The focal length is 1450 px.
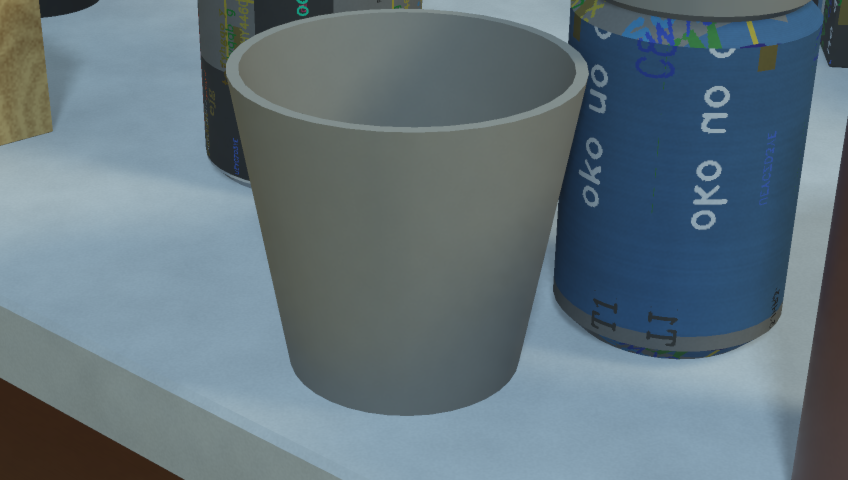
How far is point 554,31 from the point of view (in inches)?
24.92

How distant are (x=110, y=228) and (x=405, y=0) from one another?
11.7cm

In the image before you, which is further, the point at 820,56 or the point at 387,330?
the point at 820,56

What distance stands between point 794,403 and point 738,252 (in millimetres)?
41

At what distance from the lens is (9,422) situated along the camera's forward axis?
1.473m

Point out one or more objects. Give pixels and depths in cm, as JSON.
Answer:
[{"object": "cup", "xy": [405, 209], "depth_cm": 32.5}]

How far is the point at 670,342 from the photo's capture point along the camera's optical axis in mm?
378

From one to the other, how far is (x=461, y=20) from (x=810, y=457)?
0.148 meters

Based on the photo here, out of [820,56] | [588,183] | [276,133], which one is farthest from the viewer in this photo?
[820,56]

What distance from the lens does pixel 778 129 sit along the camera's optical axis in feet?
1.173

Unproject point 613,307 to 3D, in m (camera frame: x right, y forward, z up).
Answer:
(0.050, 0.380, -0.018)

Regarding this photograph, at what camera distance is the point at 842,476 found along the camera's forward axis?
303 millimetres

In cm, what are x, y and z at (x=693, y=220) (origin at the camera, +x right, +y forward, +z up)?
(6.7, 36.2, 0.5)

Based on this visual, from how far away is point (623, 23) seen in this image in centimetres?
35.1

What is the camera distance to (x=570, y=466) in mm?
343

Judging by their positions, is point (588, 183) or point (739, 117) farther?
point (588, 183)

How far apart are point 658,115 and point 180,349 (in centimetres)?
14.1

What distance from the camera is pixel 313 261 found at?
0.341 meters
